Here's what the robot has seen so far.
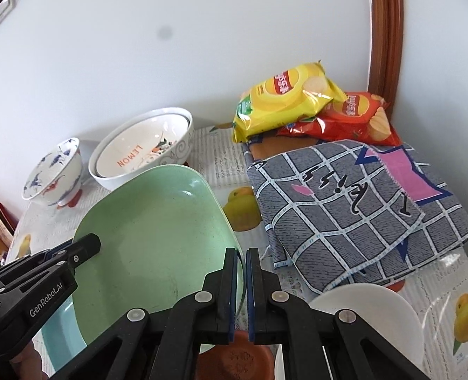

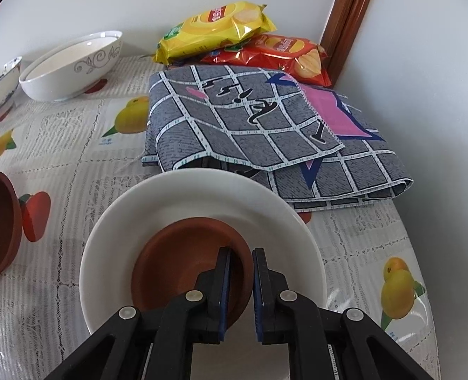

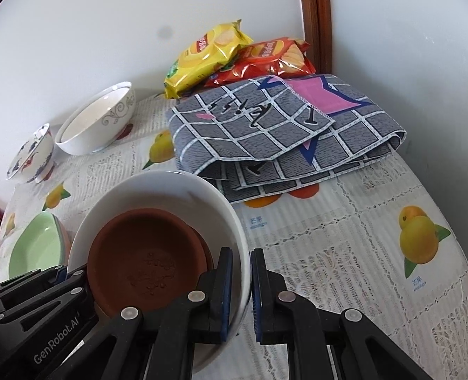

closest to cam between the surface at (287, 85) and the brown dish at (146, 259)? The brown dish at (146, 259)
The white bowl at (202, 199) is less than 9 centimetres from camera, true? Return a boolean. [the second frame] False
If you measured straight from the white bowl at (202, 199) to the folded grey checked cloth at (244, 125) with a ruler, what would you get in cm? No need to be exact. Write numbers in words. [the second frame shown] Ten centimetres
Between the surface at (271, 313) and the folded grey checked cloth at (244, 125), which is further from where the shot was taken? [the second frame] The folded grey checked cloth at (244, 125)
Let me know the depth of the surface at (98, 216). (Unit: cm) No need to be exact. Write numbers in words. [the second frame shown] Fifteen centimetres
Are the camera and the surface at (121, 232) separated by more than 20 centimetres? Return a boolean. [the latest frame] False
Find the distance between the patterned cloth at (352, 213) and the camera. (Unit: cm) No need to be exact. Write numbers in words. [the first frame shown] Twenty-one centimetres
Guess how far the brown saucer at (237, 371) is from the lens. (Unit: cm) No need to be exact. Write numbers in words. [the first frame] Fourteen centimetres
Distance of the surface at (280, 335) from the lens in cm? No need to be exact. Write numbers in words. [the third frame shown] Six centimetres
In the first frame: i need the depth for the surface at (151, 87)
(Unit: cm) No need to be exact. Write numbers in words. Thirty-eight centimetres
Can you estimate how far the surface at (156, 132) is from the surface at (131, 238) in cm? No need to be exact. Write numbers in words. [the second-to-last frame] Eight centimetres
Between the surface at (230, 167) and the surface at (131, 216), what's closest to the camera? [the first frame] The surface at (131, 216)
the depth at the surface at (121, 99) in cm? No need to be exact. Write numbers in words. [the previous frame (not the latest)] Twenty-four centimetres
